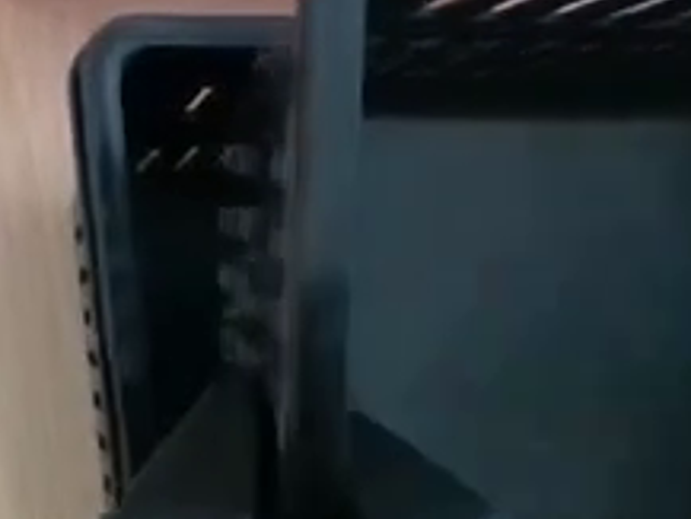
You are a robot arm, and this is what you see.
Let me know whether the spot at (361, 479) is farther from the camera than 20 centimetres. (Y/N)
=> N
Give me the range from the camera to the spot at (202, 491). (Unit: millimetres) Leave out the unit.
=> 79
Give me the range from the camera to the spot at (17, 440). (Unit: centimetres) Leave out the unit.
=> 31.1
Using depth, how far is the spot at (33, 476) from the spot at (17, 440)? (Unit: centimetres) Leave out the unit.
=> 1.2
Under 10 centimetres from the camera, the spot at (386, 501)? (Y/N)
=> Y
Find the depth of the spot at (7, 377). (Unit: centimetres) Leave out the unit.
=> 31.1
